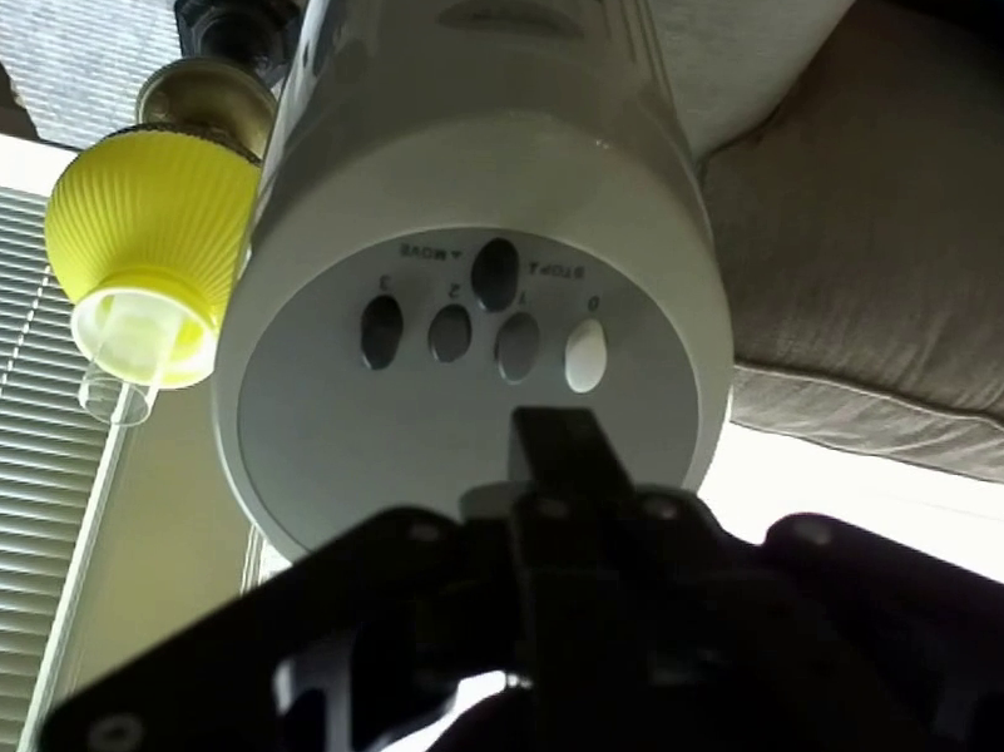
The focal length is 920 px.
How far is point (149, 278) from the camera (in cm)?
65.6
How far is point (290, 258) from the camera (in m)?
0.232
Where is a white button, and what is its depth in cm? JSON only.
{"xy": [585, 356], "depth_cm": 23.6}
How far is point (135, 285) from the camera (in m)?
0.650
